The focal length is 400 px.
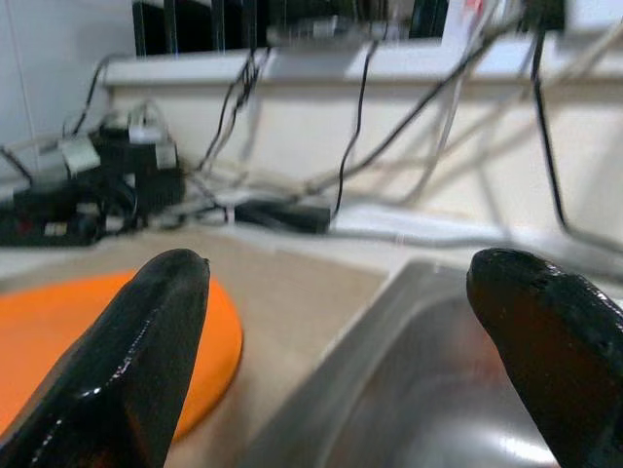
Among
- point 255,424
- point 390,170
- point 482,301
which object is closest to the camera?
point 482,301

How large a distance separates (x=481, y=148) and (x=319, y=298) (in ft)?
0.893

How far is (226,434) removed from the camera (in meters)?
0.209

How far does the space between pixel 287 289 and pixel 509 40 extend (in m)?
0.339

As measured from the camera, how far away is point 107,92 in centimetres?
75.6

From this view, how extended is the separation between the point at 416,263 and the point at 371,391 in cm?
20.1

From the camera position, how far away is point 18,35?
2.071 ft

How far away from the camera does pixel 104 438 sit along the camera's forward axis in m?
0.054

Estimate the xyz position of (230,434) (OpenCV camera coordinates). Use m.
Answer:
(-0.044, 0.111, 0.209)

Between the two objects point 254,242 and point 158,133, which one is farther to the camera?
point 158,133

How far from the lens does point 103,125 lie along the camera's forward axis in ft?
2.138

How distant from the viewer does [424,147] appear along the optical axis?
0.491m

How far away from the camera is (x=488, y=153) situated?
460 millimetres

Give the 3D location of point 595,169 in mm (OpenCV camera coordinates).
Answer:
(304, -65, 411)

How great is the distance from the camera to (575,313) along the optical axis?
0.066 metres

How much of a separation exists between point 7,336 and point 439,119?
1.573 ft

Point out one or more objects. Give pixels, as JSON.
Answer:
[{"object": "sink wall", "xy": [389, 390]}]

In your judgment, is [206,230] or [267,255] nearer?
[267,255]
